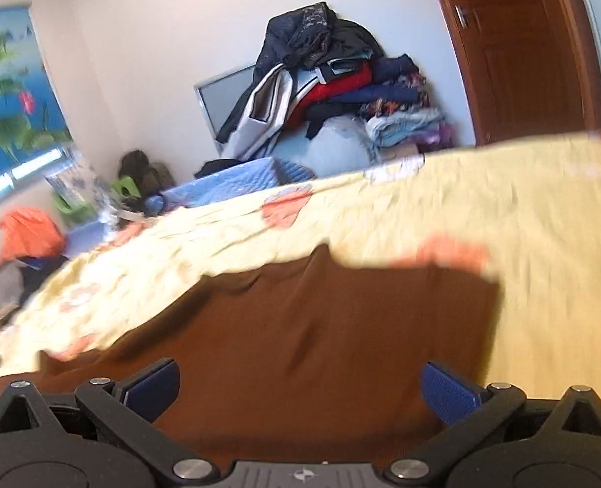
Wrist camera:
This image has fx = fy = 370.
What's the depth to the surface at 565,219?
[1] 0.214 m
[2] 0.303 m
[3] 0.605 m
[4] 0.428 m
[2]
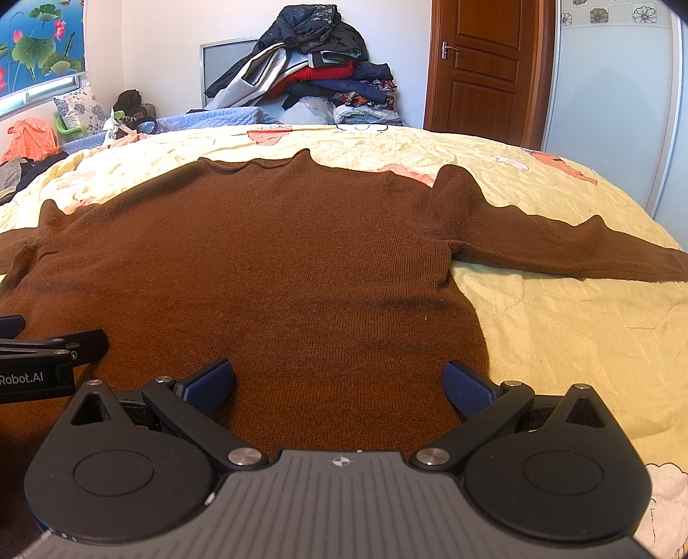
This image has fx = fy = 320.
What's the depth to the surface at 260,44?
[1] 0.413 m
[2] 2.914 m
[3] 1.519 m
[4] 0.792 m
[3]
